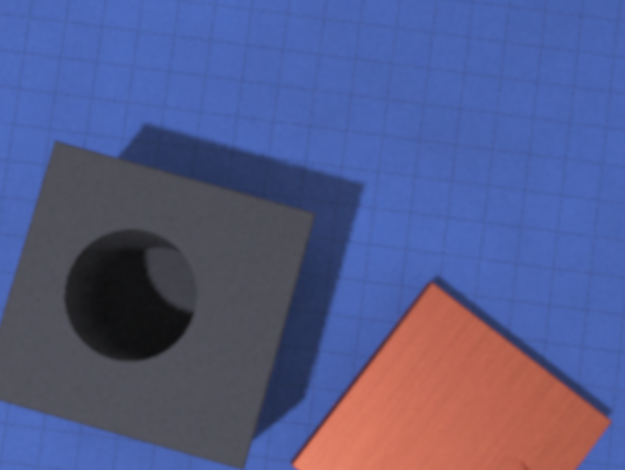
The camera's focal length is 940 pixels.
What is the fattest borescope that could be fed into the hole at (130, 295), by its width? 3.2 centimeters.
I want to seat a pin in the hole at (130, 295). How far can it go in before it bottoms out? 5.1 centimeters.
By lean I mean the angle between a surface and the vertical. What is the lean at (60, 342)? 90°.
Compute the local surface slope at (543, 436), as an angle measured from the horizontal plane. 0°.
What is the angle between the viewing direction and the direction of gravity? 6°.
